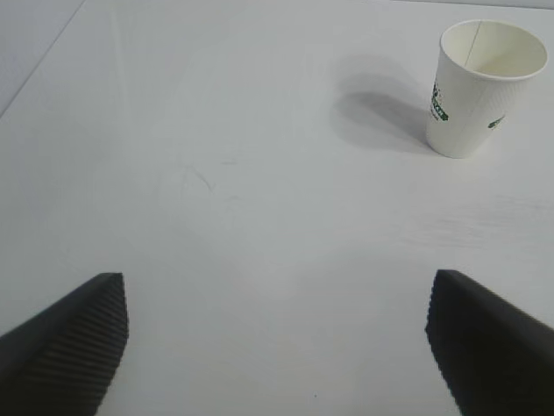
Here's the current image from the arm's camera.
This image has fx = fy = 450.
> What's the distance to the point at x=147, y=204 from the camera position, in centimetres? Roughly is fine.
45 centimeters
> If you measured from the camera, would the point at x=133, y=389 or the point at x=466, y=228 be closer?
the point at x=133, y=389
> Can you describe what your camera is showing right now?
A white paper cup with green markings stands near the top right of a mostly bare, pale tabletop, with two dark gripper fingers at the bottom corners.
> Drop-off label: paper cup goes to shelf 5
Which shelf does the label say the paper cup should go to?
shelf 5
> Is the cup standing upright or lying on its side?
standing upright
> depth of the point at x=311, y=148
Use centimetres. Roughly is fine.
49 centimeters
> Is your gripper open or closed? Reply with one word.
Open
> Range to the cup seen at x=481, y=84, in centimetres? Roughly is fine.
39 centimeters
